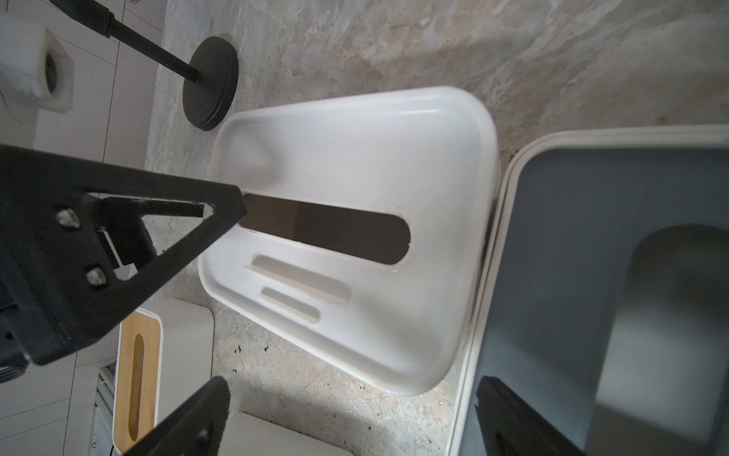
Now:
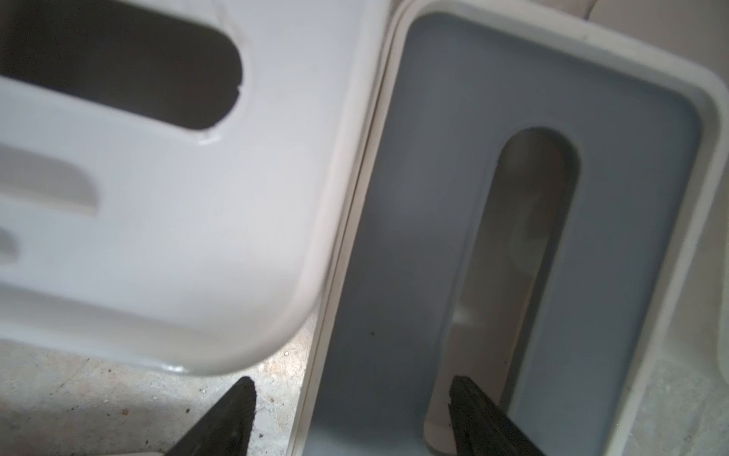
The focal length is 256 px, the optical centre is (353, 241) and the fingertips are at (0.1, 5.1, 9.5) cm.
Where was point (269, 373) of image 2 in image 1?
[427, 416]
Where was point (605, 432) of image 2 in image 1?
out of view
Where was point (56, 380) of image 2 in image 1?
[303, 382]
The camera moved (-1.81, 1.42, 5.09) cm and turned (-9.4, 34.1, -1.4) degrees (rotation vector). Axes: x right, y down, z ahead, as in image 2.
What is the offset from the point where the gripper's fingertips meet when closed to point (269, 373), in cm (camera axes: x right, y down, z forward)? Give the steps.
Match in image 1: (427, 416)
Lens distortion: small, but non-square pixels can throw off triangulation
Estimated depth ≈ 15.2 cm
Right of the camera ≈ -4.9 cm
Down from the camera ≈ 7.3 cm
Offset = (right, down, depth) - fingertips = (-4.9, 7.3, 15.2) - (0.1, 5.1, 9.5) = (-5.0, 2.2, 5.7) cm
Between the fingers? no
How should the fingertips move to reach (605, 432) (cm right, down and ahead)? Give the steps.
Match in image 1: out of view, so can't triangulate
Estimated depth ≈ 9.7 cm
Right of the camera ≈ 9.7 cm
Down from the camera ≈ 6.8 cm
Offset = (right, down, depth) - fingertips = (9.7, 6.8, 9.7) - (0.1, 5.1, 9.5) = (9.6, 1.7, 0.2) cm
Between the fingers? no
